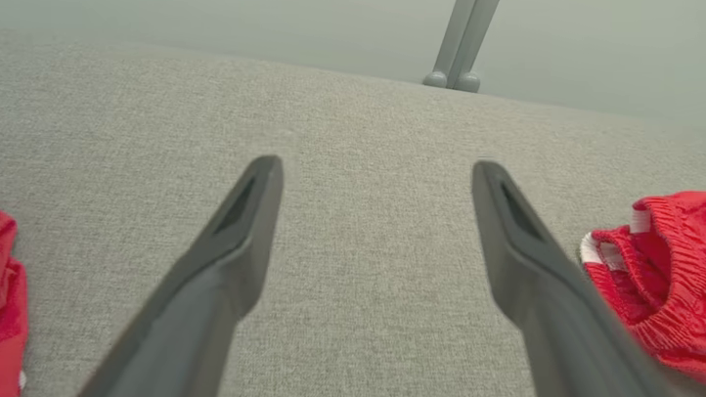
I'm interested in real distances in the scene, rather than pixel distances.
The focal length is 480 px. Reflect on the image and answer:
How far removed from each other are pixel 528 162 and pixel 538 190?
35 millimetres

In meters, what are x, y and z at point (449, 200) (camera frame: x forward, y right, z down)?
(0.310, 0.062, 0.001)

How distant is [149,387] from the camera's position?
62mm

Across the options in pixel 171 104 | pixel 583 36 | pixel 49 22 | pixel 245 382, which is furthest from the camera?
pixel 583 36

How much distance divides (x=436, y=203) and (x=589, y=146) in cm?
19.5

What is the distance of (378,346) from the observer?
8.98 inches

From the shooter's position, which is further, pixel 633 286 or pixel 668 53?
pixel 668 53

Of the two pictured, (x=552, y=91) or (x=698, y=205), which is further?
(x=552, y=91)

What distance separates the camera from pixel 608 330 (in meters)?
0.066

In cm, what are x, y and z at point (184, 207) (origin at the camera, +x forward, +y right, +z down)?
(26.2, -9.2, 0.5)

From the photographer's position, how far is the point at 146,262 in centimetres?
23.4

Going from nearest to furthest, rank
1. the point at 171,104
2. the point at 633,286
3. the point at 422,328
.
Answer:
the point at 422,328
the point at 633,286
the point at 171,104

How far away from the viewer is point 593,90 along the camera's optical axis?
2.601 ft

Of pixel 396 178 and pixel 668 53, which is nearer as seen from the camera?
pixel 396 178

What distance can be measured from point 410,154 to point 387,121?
0.045m

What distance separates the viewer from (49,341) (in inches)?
7.87

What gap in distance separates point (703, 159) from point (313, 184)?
39.5 cm

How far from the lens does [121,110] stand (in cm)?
31.4

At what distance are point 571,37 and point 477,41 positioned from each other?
154 millimetres

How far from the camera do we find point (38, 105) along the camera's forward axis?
0.301 meters

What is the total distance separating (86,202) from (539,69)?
0.709 m

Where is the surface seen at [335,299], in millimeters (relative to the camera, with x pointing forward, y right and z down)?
(241, -8, 50)

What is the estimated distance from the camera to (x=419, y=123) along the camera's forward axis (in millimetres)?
377
